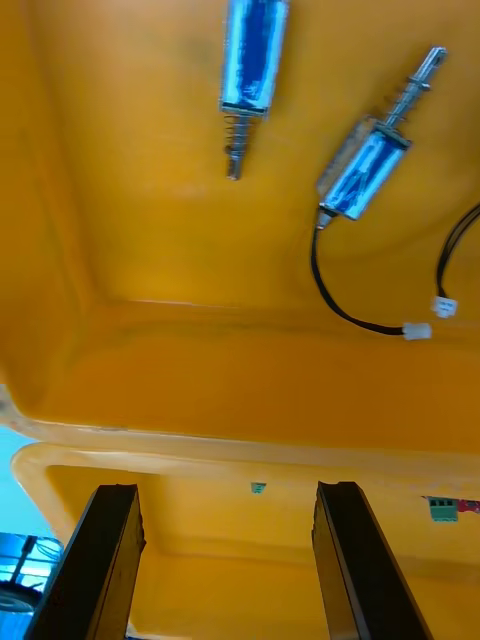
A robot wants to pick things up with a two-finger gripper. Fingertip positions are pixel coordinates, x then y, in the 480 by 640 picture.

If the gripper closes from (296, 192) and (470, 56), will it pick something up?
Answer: No

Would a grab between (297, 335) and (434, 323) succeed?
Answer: No

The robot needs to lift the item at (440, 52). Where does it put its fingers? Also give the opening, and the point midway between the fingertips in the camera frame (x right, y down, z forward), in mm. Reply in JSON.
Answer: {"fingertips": [[280, 196], [414, 195]], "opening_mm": 47, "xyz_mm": [42, -41, 141]}

